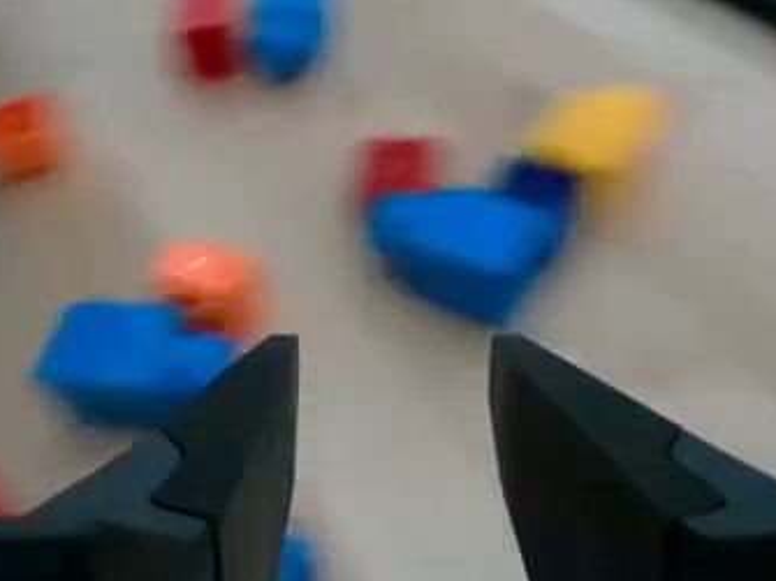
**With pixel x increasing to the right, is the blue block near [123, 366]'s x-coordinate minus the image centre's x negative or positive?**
negative

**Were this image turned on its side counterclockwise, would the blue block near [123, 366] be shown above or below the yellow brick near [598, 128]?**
below

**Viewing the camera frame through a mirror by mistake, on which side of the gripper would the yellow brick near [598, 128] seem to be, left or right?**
left

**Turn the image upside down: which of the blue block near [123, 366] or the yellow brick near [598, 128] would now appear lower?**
the yellow brick

